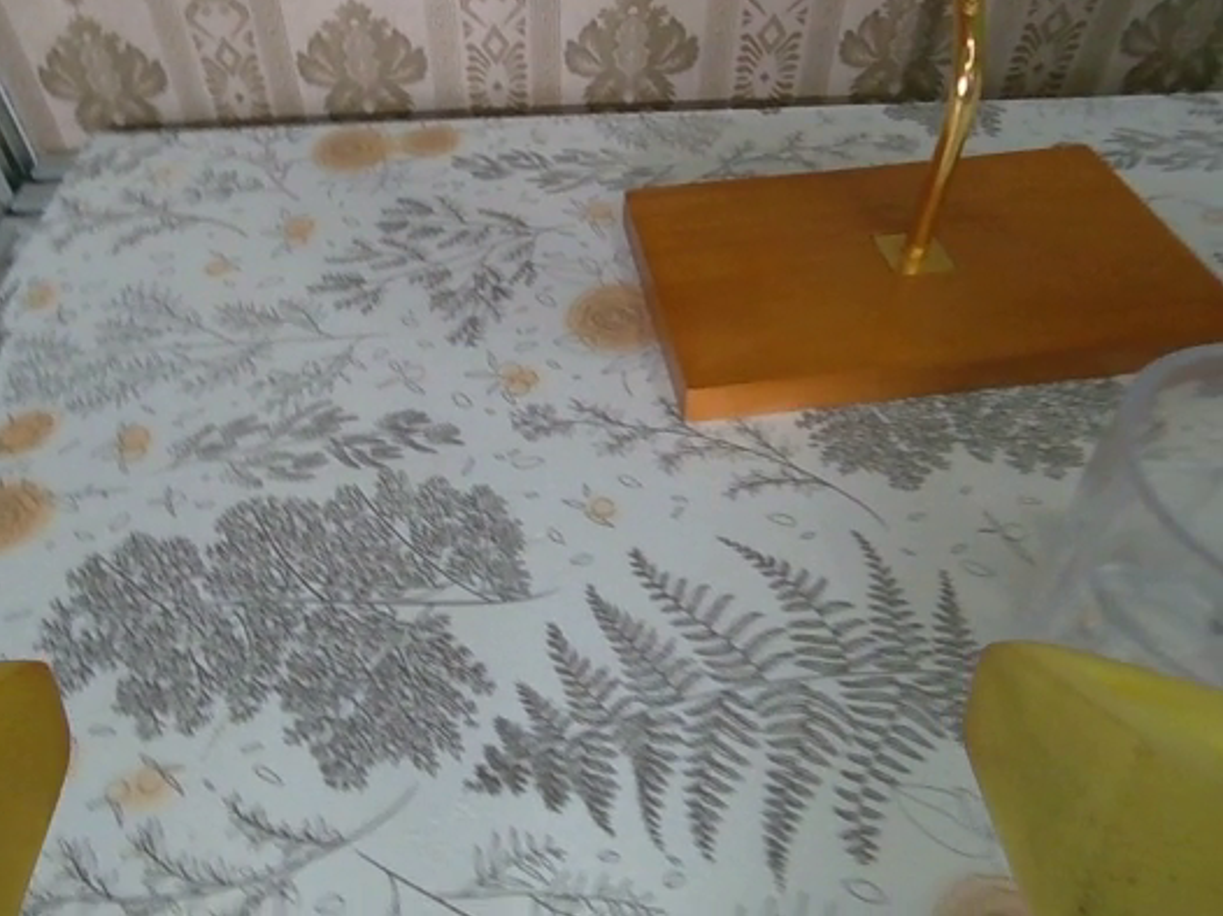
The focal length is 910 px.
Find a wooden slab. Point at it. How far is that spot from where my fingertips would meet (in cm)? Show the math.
Where the fingertips would meet: at (513, 697), depth ≈ 9.4 cm
Wooden slab: at (780, 305), depth ≈ 34.3 cm
Forward = object depth - fingertip depth = 34.3 - 9.4 = 24.9 cm
Right of the fingertips ≈ 10.6 cm
Down from the fingertips ≈ -5.7 cm
Straight-line distance = √(forward² + right² + down²) = √(24.9² + 10.6² + (-5.7)²) = 27.7 cm
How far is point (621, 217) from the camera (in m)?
0.413
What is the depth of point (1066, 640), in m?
0.235
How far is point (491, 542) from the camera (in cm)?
29.9
